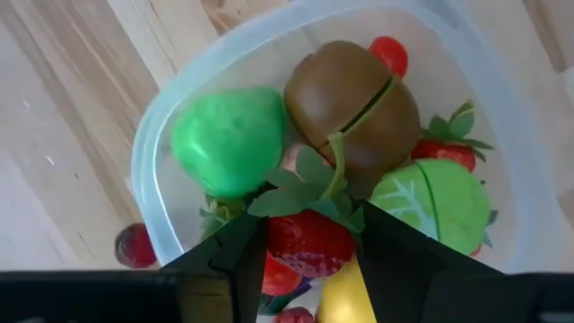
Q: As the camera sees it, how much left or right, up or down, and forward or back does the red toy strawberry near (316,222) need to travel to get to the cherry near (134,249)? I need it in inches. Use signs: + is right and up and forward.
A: (-3.4, -1.0, +2.2)
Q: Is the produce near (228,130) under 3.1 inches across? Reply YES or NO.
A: YES
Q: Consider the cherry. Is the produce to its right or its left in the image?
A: right
